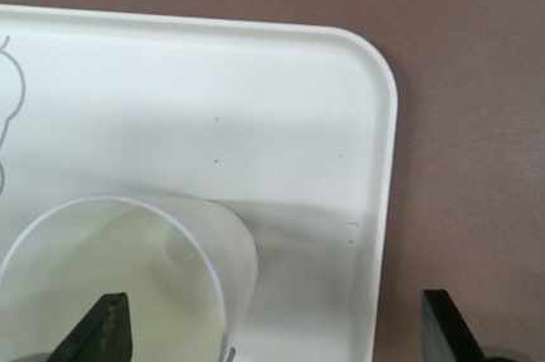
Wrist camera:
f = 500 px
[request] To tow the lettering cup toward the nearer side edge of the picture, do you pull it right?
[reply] No
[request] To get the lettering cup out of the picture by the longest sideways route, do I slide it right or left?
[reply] Right
